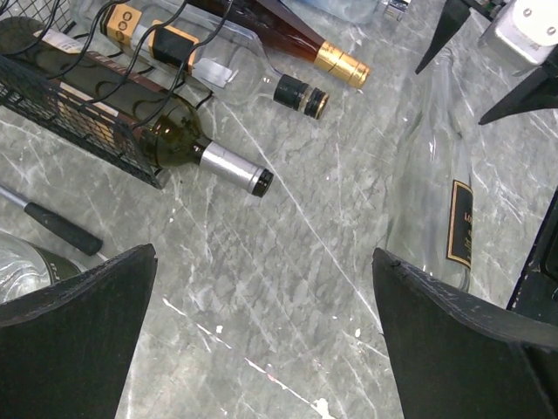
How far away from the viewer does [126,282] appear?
0.122 meters

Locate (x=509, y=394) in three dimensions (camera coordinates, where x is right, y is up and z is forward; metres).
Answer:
(0.039, -0.031, 0.062)

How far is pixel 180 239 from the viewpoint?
390 millimetres

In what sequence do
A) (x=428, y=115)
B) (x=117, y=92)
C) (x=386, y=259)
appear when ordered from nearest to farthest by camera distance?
1. (x=386, y=259)
2. (x=117, y=92)
3. (x=428, y=115)

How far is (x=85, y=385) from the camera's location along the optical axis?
96mm

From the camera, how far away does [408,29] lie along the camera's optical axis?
518mm

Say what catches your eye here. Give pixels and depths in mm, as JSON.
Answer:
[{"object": "dark bottle", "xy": [171, 140], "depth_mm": 350}, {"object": "hammer", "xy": [14, 196], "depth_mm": 367}]

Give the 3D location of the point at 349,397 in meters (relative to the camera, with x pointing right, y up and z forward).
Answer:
(0.070, -0.187, 0.372)

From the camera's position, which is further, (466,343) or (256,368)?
(256,368)

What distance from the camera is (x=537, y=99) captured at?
34.0cm

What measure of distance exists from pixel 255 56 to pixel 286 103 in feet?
0.183

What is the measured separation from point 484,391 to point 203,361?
1.088 ft

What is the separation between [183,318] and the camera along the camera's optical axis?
369mm

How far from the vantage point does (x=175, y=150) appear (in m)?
0.353

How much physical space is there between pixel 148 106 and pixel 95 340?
0.286 m

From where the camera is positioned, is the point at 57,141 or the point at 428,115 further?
the point at 428,115

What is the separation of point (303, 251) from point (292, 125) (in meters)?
0.151

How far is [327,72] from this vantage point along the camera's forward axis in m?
0.476
